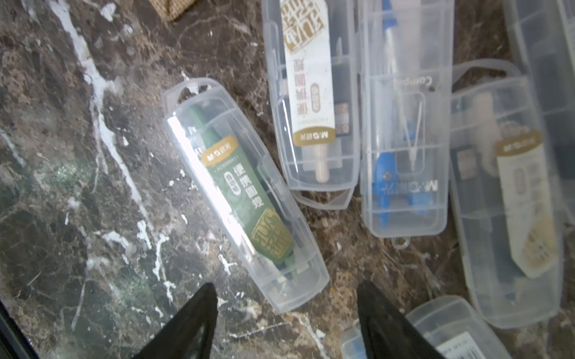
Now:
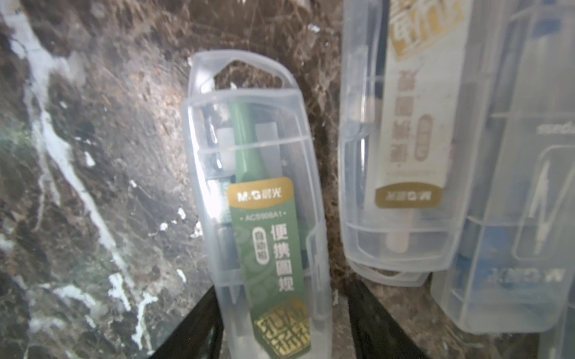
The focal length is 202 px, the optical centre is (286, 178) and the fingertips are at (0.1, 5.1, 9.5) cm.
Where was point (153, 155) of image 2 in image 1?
[163, 134]
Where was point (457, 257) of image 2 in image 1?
[363, 180]
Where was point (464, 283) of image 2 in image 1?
[370, 198]
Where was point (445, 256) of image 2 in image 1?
[351, 177]
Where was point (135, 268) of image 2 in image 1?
[154, 215]
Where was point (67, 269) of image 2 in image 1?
[111, 219]
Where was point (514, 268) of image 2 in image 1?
[400, 182]
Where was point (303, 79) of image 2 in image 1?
[251, 75]
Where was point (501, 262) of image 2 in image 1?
[390, 178]
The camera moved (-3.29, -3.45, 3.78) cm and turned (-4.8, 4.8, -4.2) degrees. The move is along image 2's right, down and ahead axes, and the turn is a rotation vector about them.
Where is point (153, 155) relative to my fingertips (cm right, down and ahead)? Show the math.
Same point in image 1: (163, 134)
Lens distortion: small
Without the rotation = (163, 134) rotated by (4.8, -4.8, 4.2) degrees = (140, 102)
Disparity in y = 102 - 155 = -53 px
Pixels from centre = 102 - 178 = -76 px
Depth = (focal length × move down - pixels from centre × move ahead) / disparity = (202 × (-3.45) - (-76) × 3.78) / (-53) = (-696.9 - (-287.28)) / (-53) = -409.62 / (-53) = 7.7 cm
Right of the camera = (x - centre x) × depth / focal length = (153 - 286) × 7.7 / 202 = -5.1 cm
Down from the camera = (y - centre y) × depth / focal length = (155 - 178) × 7.7 / 202 = -0.9 cm
From the fingertips = (right, down, depth) - fingertips = (-5.1, -0.9, 7.7) - (0.1, 5.1, 9.5) = (-5.2, -6.0, -1.8) cm
Between the fingers? no
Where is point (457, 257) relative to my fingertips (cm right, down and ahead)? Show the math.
Same point in image 1: (363, 180)
Lens distortion: small
Without the rotation = (363, 180) rotated by (4.8, -4.8, 4.2) degrees = (345, 168)
Disparity in x = 345 - 457 = -112 px
Pixels from centre = 345 - 286 = 59 px
Depth = (focal length × move right - pixels from centre × move ahead) / disparity = (202 × (-3.29) - 59 × 3.78) / (-112) = (-664.58 - 223.02) / (-112) = -887.6 / (-112) = 7.9 cm
Right of the camera ≈ 6.8 cm
Down from the camera ≈ 2.9 cm
From the fingertips = (right, down, depth) - fingertips = (6.8, 2.9, 7.9) - (0.1, 5.1, 9.5) = (6.7, -2.2, -1.6) cm
Between the fingers? no
